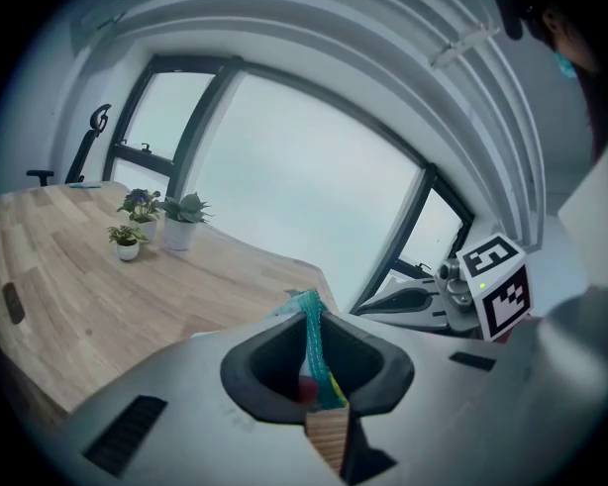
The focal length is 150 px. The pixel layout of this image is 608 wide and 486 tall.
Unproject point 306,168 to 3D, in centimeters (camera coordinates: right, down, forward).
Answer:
(1.4, -49.0, 92.2)

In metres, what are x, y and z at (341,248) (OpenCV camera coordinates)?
(0.283, 0.046, 1.117)

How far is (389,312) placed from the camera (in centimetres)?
14.9

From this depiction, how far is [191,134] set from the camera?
27.52 inches

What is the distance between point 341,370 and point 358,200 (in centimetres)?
108.3

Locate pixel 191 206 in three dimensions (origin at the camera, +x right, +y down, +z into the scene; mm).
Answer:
(-339, -109, 386)

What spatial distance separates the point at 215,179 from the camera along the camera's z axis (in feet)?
2.938

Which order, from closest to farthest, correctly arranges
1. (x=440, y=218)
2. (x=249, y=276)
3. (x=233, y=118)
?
(x=249, y=276)
(x=233, y=118)
(x=440, y=218)

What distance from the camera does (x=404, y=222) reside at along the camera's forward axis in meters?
1.041

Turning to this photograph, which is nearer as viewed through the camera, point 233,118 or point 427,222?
point 233,118

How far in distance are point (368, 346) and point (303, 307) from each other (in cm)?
6.3

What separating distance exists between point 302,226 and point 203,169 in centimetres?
80.7

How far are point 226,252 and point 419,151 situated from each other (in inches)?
56.06

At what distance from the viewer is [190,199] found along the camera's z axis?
38.9 centimetres

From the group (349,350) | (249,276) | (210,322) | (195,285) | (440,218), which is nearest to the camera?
(349,350)

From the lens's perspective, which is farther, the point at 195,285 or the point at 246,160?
the point at 246,160

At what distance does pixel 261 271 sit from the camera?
50.5 centimetres

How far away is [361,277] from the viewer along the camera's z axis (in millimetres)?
1219

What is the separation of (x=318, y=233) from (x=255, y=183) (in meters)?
0.547

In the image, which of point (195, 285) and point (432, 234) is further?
point (432, 234)

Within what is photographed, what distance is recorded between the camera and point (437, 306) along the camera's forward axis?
4.68 inches

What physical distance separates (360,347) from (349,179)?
42.03 inches

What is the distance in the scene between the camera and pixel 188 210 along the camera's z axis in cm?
37.2
